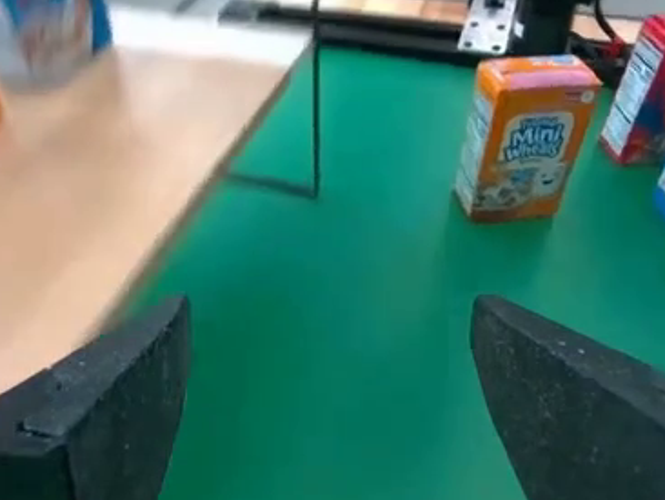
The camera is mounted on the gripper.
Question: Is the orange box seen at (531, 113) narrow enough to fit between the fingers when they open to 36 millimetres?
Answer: No.

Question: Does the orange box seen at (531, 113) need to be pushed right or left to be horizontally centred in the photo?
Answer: Left.

